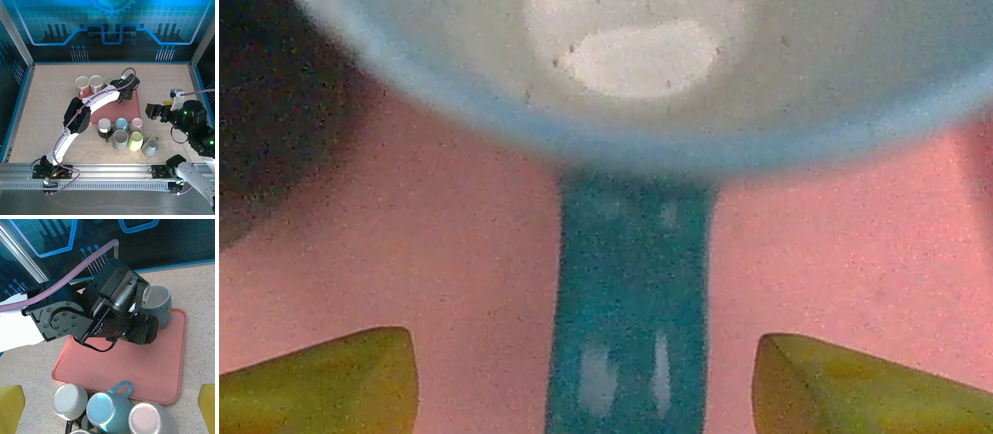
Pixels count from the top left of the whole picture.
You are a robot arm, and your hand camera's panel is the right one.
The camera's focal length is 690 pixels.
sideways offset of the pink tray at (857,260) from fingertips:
Right by 0.06m
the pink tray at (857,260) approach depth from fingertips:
0.05m
